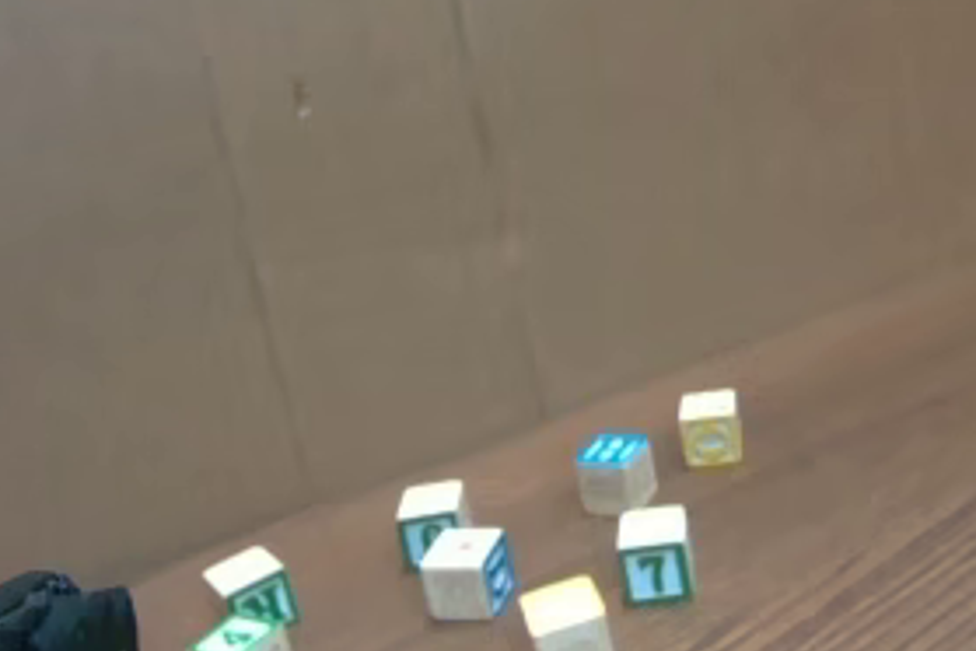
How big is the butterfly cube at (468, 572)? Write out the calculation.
True span ≈ 3.8 cm
Endpoints: (468, 530), (468, 617)
Span in the image = 617 - 530 = 87 px
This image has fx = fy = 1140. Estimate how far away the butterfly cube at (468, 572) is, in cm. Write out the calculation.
Distance = focal length * true span / span in the image = 1140 * 3.8 / 87 = 49.8 cm
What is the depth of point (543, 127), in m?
0.678
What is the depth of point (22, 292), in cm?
55.3
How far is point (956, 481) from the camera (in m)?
0.562
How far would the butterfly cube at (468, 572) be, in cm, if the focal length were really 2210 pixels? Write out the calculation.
Distance = focal length * true span / span in the image = 2210 * 3.8 / 87 = 96.5 cm
